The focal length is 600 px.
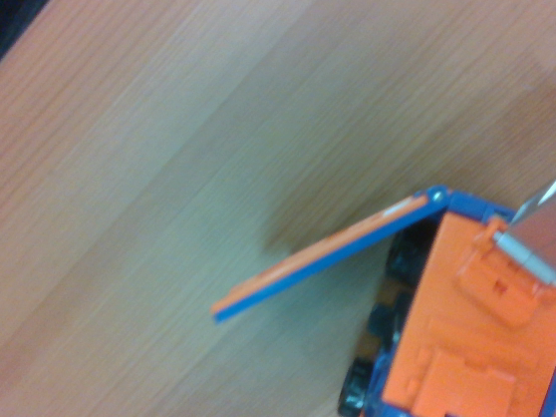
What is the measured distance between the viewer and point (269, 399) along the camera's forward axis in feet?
0.658

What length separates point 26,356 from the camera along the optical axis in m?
0.209

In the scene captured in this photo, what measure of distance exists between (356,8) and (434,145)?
0.048 meters

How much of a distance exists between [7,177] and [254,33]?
0.094 m

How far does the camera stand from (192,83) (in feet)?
0.627

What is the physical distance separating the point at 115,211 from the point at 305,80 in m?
0.075

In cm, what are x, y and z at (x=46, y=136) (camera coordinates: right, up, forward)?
(-7.5, 2.3, 19.8)

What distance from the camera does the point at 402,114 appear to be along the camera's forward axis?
0.606 feet

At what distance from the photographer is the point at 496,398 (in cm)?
13.4

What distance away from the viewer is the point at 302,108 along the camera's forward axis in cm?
18.8

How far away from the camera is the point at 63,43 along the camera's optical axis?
194 mm

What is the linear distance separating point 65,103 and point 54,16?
27 millimetres

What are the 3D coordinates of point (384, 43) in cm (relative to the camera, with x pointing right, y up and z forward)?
(3.2, 5.0, 18.3)

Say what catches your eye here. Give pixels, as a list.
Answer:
- toy car [476, 367]

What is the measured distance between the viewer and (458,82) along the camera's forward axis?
0.181m
